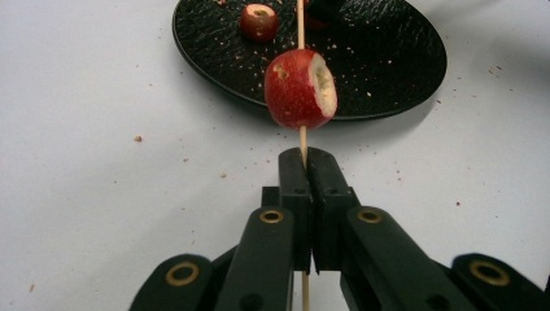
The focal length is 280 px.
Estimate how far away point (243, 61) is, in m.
0.197
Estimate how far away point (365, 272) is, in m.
0.059
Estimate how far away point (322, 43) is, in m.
0.228
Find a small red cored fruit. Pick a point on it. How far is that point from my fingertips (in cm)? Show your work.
Where the fingertips would meet: at (299, 174), depth ≈ 11.4 cm
Small red cored fruit: at (300, 90), depth ≈ 8.3 cm
Forward = object depth - fingertip depth = 8.3 - 11.4 = -3.1 cm
Right of the fingertips ≈ -0.2 cm
Down from the fingertips ≈ -2.7 cm
Straight-line distance = √(forward² + right² + down²) = √((-3.1)² + (-0.2)² + (-2.7)²) = 4.1 cm
